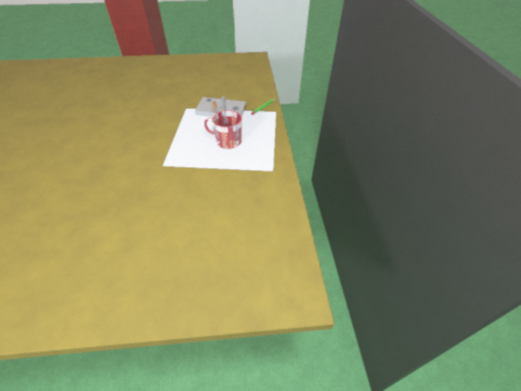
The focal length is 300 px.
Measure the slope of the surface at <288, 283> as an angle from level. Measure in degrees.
0
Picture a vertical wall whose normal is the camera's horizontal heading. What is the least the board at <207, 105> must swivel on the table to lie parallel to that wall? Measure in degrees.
10
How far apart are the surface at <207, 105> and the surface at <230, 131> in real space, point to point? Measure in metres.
0.236
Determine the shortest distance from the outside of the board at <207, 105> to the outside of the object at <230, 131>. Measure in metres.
0.071
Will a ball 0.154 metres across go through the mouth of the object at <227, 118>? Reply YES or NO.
NO
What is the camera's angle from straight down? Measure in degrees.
42
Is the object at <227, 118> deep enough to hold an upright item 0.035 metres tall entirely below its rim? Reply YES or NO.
YES
